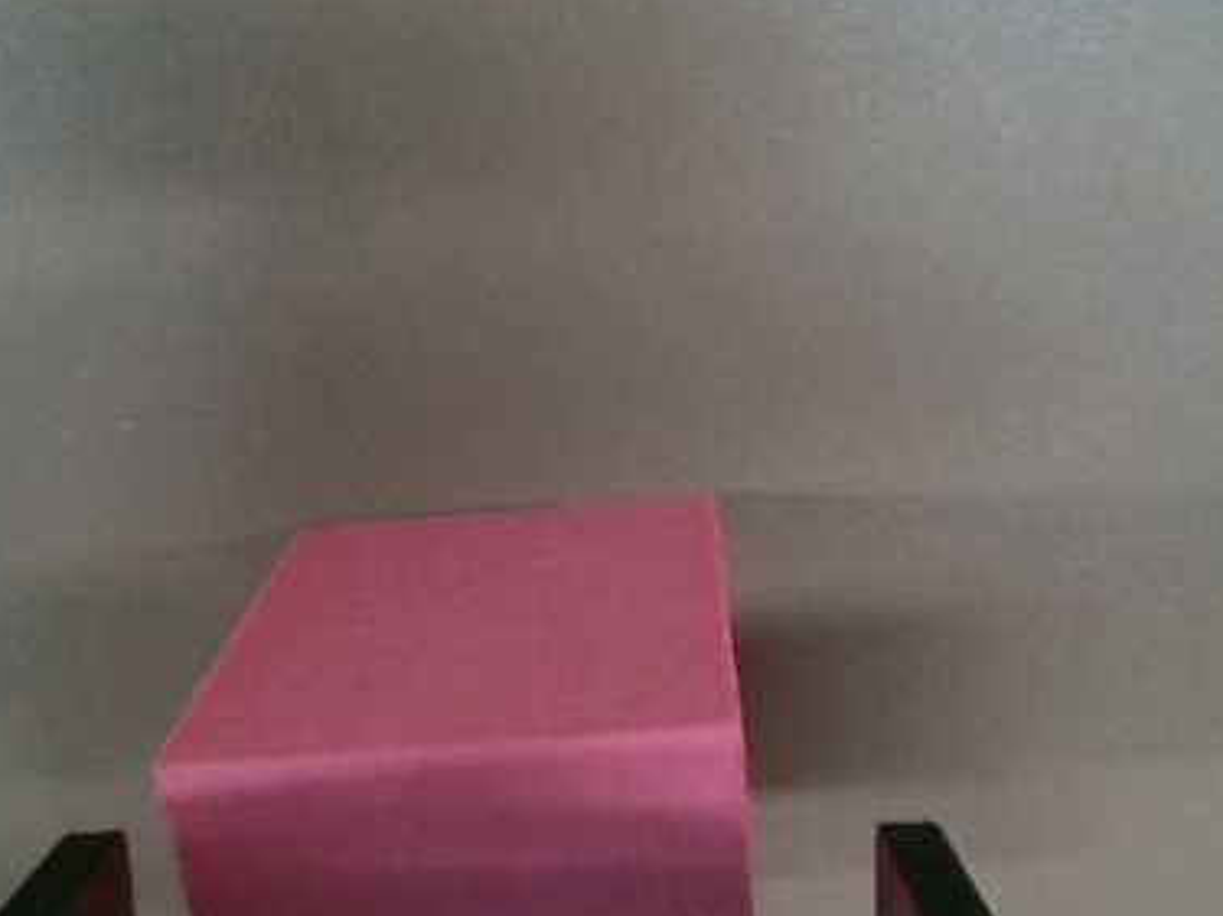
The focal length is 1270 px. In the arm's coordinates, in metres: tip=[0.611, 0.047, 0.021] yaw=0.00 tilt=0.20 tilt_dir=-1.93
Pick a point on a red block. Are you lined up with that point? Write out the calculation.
Red block: at (471, 849)
Going straight down, the gripper lands at: (508, 842)
Error right in the image ≈ 0.002 m
Error up in the image ≈ 0.027 m
Image right, in the arm's axes = (cos(yaw), sin(yaw)) = (cos(0.00), sin(0.00)) = (1.000, 0.000)
Image up, in the arm's axes = (-sin(yaw), cos(yaw)) = (0.000, 1.000)
Move = error right × image right + error up × image up = 0.002 × (1.000, 0.000) + 0.027 × (0.000, 1.000) = (0.002, 0.027) m
New position = tip + move = (0.611, 0.047) + (0.002, 0.027) = (0.613, 0.074) m
Distance to move = √(0.002² + 0.027²) = 0.027 m
Lined up (within 0.02 m)? 0.027 ≥ 0.02, so no
